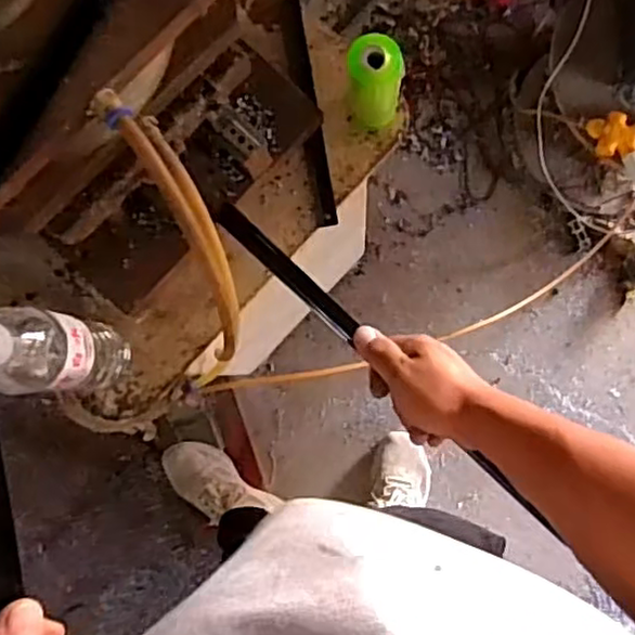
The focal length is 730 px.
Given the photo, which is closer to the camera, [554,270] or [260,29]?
[260,29]

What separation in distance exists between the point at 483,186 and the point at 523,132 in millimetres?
143

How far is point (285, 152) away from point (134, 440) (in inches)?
39.23

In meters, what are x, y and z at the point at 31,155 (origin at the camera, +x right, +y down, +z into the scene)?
(-0.166, -0.096, 0.448)

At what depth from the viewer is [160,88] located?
0.49 m

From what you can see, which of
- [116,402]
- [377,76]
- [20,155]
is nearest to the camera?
[20,155]

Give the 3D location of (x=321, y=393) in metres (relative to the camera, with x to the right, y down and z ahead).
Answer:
(0.012, 0.161, 1.547)

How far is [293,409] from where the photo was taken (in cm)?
153.8

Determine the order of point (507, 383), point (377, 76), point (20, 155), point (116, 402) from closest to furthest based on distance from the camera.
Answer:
point (20, 155) → point (377, 76) → point (116, 402) → point (507, 383)

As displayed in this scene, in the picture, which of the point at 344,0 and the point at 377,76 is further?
the point at 344,0

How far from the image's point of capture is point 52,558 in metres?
1.52

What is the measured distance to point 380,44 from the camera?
598mm

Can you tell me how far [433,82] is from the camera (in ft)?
5.11

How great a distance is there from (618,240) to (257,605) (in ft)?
4.31

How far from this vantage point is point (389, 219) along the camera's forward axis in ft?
5.06

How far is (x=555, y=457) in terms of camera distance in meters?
0.51

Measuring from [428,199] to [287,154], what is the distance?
89.1 cm

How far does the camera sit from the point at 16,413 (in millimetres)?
1499

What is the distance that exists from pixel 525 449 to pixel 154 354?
358 millimetres

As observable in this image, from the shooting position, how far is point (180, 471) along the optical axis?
140.8cm

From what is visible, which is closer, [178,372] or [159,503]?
[178,372]

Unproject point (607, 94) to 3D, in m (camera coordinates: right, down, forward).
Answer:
(0.499, -0.384, 1.197)

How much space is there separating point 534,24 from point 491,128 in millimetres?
246
